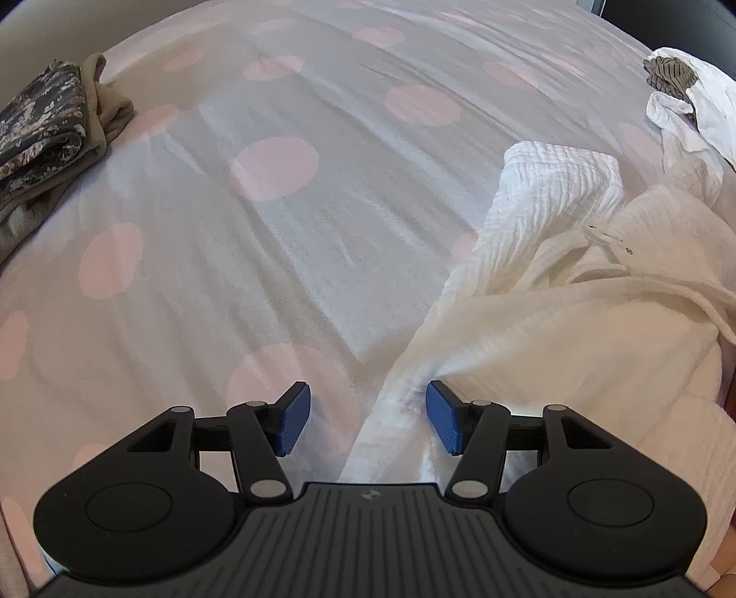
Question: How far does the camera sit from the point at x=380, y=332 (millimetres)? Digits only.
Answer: 193

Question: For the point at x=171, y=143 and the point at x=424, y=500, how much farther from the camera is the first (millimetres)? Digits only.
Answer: 203

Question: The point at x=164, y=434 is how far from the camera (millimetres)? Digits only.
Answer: 82

